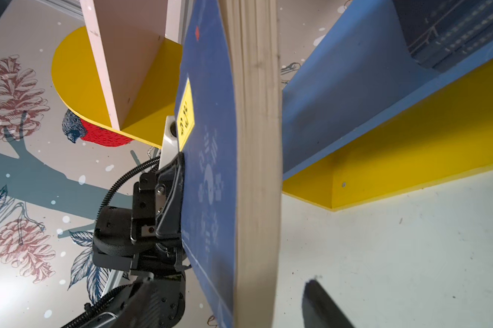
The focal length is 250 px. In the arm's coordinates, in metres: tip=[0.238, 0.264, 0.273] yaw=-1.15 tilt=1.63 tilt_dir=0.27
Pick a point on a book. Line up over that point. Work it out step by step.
Book: at (228, 101)
Spot straight below the gripper: right of the image
Error right in the image ≈ 0.061 m (as if seen from straight overhead; perspective puts the point's pixel left of the landing spot)
Error up in the image ≈ 0.008 m
Image right, in the arm's axes = (cos(yaw), sin(yaw)) = (cos(-1.15), sin(-1.15)) = (0.408, -0.913)
Image up, in the arm's axes = (-sin(yaw), cos(yaw)) = (0.913, 0.408)
Move = error right × image right + error up × image up = 0.061 × (0.408, -0.913) + 0.008 × (0.913, 0.408) = (0.032, -0.052) m
Goal = tip + move = (0.238, 0.264) + (0.032, -0.052) = (0.270, 0.212) m
Distance to move = √(0.032² + (-0.052)²) = 0.061 m
Lined up to begin with (within 0.02 m)? 0.061 ≥ 0.02, so no
